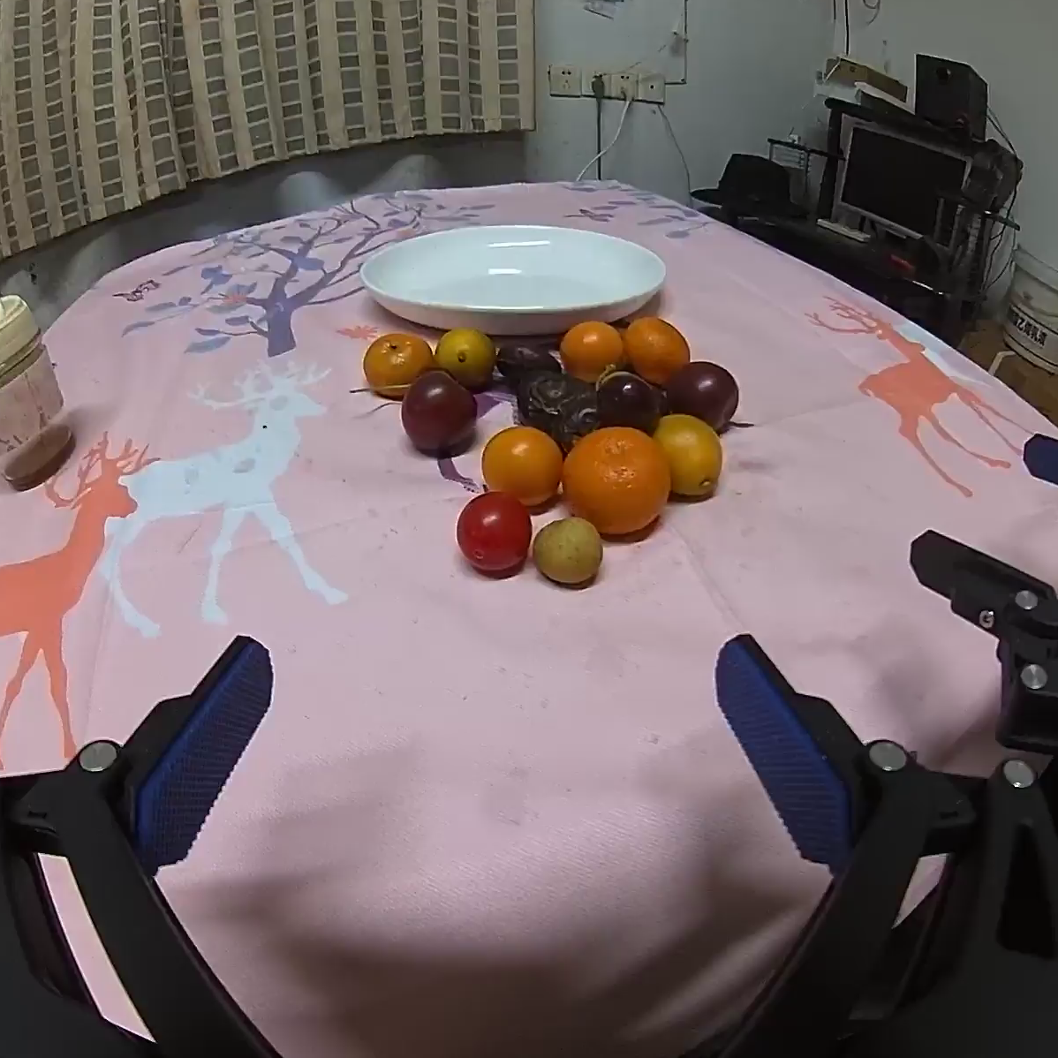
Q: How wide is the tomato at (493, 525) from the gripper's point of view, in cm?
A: 3 centimeters
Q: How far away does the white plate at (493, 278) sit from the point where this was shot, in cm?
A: 47 centimeters
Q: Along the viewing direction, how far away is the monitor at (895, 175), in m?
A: 1.01 meters
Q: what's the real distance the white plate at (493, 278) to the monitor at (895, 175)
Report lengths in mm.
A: 1428 millimeters
